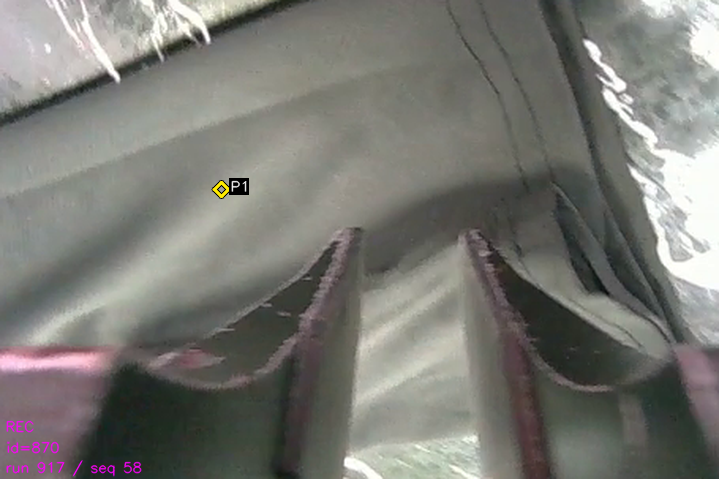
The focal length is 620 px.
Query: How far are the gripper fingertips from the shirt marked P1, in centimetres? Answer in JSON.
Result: {"answer_cm": 7.6}
